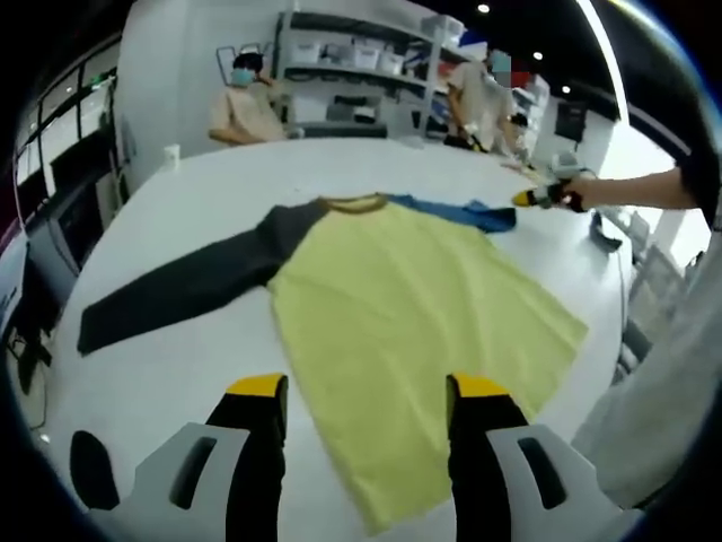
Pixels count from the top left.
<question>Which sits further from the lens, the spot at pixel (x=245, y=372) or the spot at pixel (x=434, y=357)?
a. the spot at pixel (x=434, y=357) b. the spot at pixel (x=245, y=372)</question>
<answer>a</answer>
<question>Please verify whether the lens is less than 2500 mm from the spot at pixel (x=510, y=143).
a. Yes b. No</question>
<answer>a</answer>
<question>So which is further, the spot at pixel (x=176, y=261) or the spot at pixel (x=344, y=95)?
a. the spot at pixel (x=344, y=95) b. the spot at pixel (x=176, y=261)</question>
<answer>a</answer>
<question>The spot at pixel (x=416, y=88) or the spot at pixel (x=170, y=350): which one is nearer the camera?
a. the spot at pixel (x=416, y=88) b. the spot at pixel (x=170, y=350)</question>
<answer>b</answer>
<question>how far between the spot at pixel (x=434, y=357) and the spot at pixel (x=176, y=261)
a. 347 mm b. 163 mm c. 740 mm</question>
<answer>a</answer>
